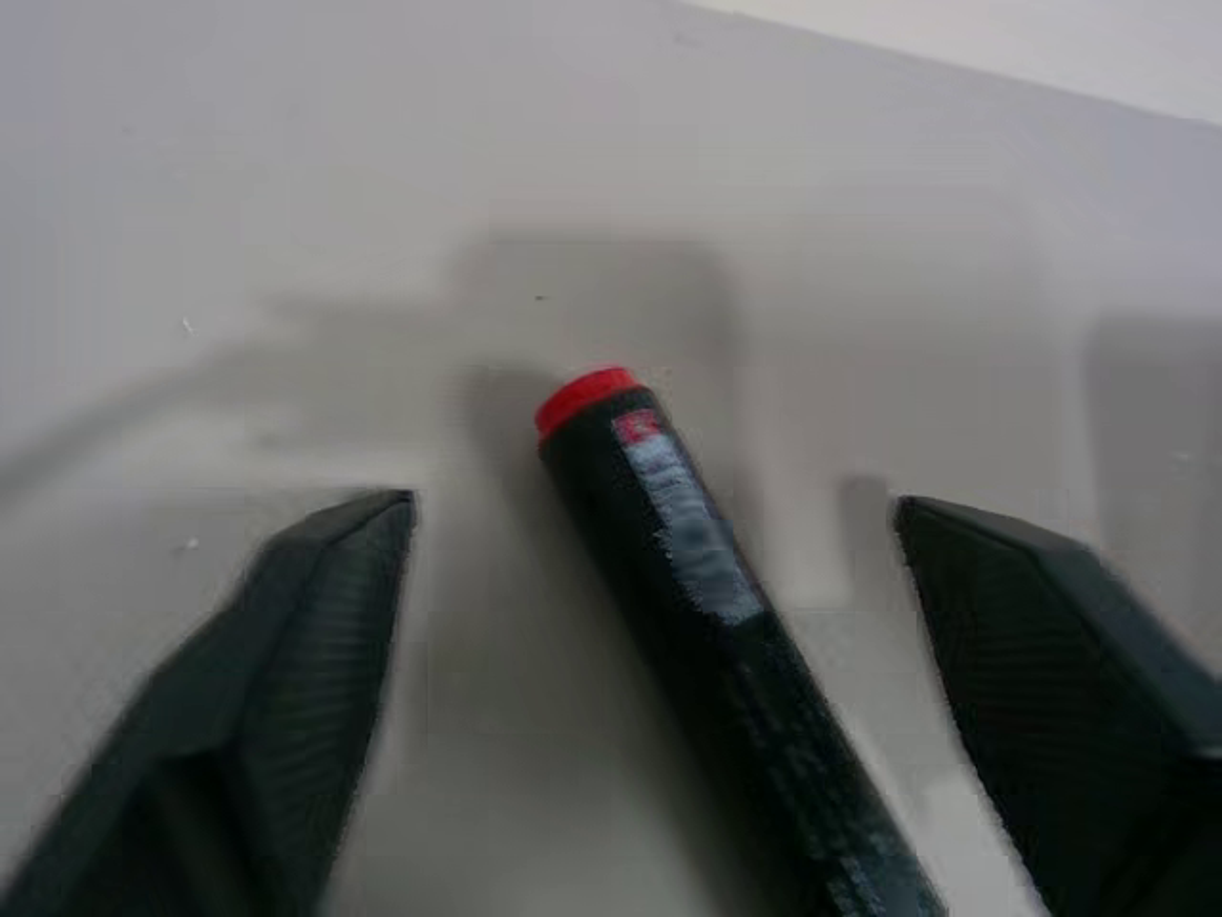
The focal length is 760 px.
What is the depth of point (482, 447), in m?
0.111
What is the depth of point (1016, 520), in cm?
8.6
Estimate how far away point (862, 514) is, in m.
0.119
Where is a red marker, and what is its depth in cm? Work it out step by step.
Position in the image: (715, 612)
Edge pixels: (669, 699), (787, 632)
Apparent span = sqrt((787 - 669)^2 + (699 - 632)^2) = 136 px
Actual span: about 1.7 cm
Depth = focal length * actual span / apparent span = 760 * 1.7 / 136 = 9.5 cm
